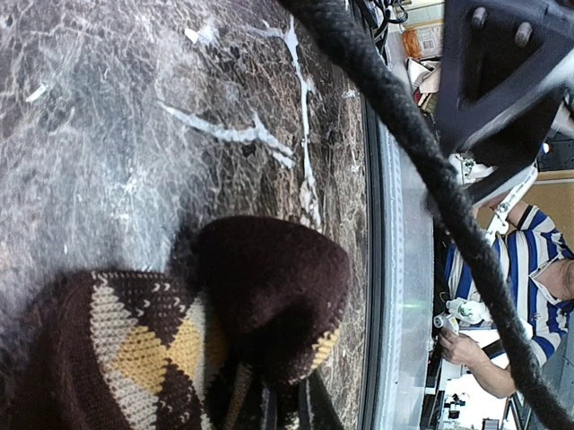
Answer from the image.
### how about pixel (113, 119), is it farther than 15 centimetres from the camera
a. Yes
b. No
b.

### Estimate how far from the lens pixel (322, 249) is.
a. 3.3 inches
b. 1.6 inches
a.

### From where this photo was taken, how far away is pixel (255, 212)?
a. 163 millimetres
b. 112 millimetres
b.

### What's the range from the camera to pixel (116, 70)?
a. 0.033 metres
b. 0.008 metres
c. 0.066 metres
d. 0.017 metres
c.

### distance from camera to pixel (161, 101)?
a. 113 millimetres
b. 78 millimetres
b.

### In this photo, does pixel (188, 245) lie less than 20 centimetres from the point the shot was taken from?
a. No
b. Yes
b.

